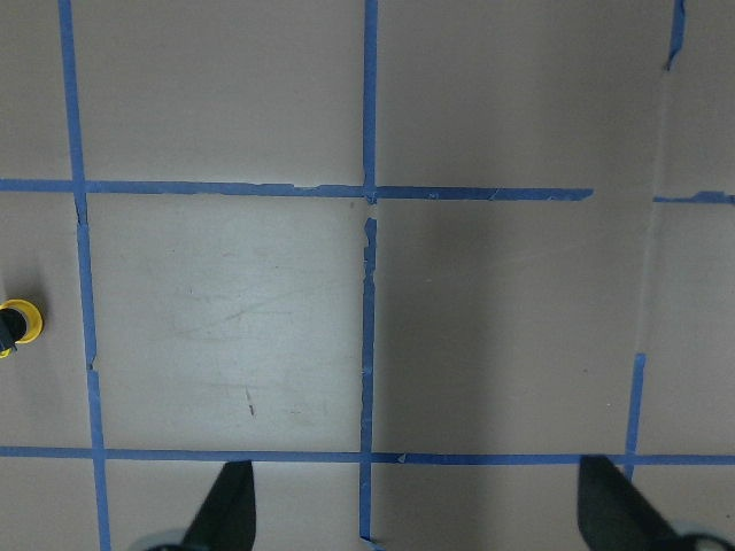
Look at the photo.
Point (405, 357): less than 1.1 m from camera? True or false?
Answer: True
What depth does the camera see point (115, 412) at? Give it in meters. Roughly is fine.
Answer: 0.47
Tell me the distance from the camera to point (662, 302). Give it in meters. Roughly is fine.
Answer: 0.46
how far away is point (339, 260) from the camera in this shot
Give it in meters. Roughly is fine.
Answer: 0.45
